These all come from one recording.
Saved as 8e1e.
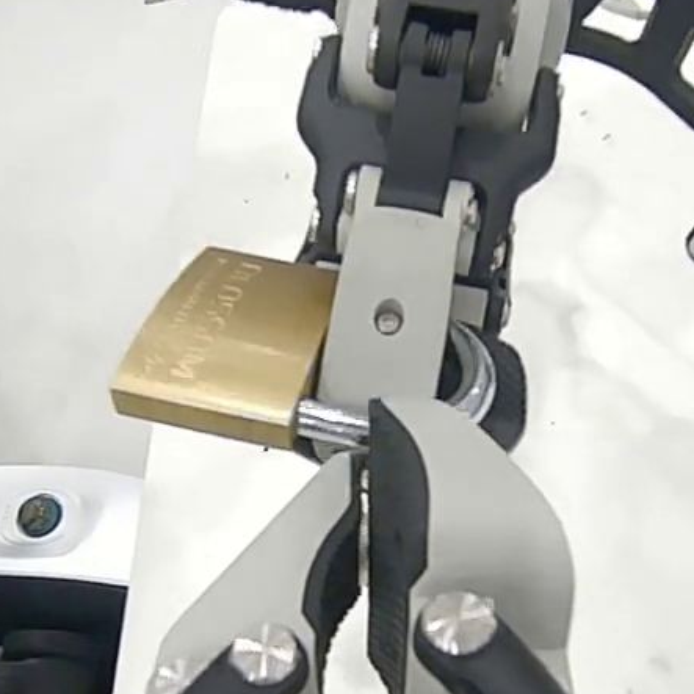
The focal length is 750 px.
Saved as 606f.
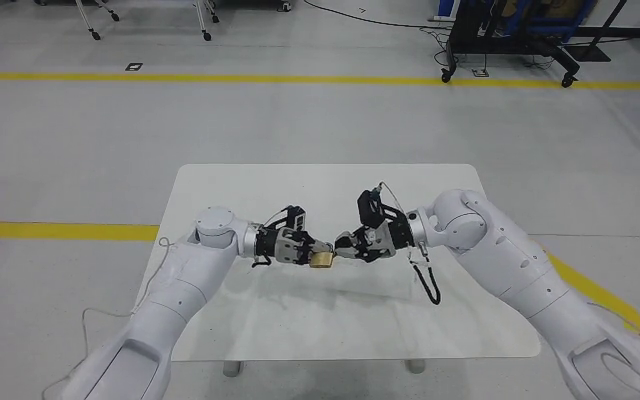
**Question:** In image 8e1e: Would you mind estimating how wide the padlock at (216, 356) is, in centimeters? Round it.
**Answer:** Around 4 centimeters, I'd say.

